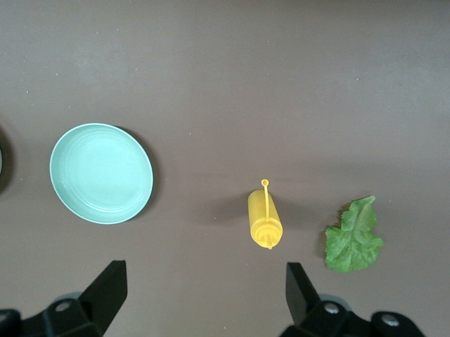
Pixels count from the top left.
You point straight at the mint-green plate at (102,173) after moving 230 millimeters left and 9 millimeters up.
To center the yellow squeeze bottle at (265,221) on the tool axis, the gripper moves 69 millimeters right and 42 millimeters down.
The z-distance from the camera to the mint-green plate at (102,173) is 533 millimeters.
